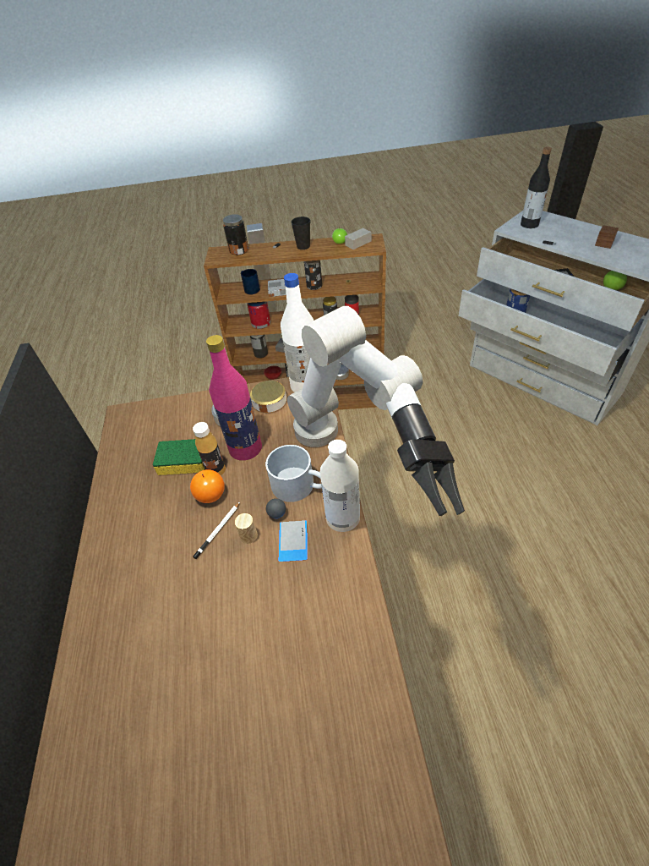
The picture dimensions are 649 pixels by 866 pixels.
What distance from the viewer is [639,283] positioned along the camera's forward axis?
1.999 metres

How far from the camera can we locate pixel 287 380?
127.8 centimetres

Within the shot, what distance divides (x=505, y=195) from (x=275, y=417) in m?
3.774

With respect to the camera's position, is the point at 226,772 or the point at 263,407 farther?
the point at 263,407

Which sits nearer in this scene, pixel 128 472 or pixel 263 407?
pixel 128 472

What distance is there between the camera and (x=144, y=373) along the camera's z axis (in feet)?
9.326

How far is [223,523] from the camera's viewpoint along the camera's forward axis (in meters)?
0.993

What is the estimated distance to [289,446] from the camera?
3.372 feet

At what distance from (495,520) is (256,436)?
1.320 m

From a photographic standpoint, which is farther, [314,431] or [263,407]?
[263,407]

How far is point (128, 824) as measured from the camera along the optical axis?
683mm

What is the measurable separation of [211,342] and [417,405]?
391mm

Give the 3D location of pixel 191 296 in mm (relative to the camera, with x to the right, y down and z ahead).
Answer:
(-896, -918, 3360)

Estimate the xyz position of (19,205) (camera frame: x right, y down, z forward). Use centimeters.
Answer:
(-284.5, -212.1, 465.1)

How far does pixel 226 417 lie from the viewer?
3.307 ft

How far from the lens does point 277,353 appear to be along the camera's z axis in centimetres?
233.2

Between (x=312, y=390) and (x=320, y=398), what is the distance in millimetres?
34
